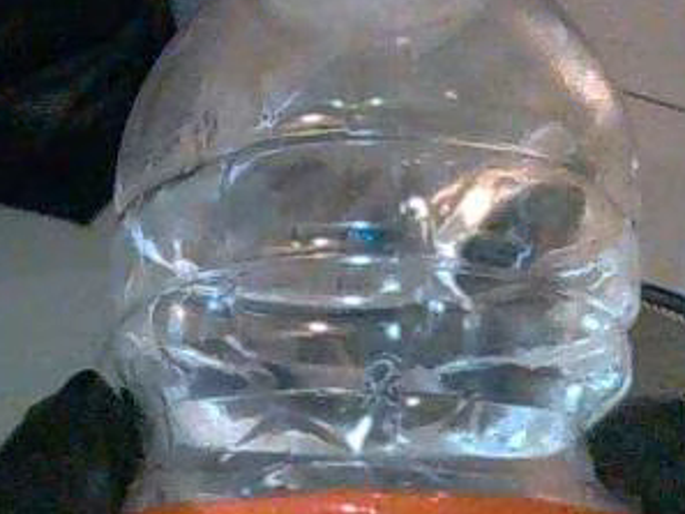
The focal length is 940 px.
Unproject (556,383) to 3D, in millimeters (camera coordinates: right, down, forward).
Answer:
(19, 11, 85)

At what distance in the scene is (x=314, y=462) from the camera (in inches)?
2.93

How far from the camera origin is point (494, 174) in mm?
87

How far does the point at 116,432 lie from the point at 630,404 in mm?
49

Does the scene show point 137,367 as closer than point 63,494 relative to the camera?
No

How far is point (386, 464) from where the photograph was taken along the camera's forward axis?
0.073m

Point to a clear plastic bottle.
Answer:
(374, 420)

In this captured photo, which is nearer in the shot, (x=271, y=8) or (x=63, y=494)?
(x=63, y=494)

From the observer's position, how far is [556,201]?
0.088m

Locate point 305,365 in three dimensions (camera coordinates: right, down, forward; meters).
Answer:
(-0.003, 0.009, 0.081)

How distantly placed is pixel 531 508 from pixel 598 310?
25 millimetres

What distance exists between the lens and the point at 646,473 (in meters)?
0.082

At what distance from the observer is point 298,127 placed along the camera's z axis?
3.45 inches

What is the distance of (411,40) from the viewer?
93 mm

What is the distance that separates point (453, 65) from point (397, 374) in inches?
1.22

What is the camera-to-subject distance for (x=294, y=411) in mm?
79
